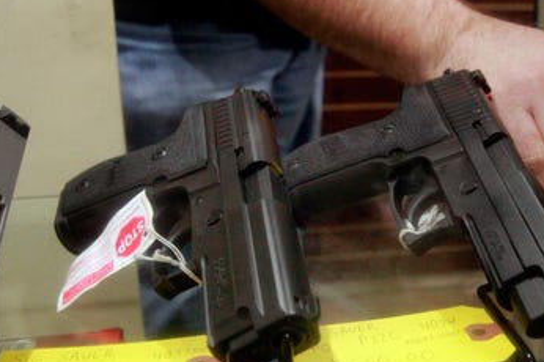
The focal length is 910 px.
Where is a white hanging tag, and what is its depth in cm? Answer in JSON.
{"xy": [110, 249], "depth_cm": 51.5}
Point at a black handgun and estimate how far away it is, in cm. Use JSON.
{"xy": [219, 229], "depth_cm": 51.1}
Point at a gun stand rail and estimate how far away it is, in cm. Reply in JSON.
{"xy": [511, 336], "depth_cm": 48.7}
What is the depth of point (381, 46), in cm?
67.0
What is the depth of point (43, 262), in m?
0.658
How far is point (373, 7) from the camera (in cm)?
65.3
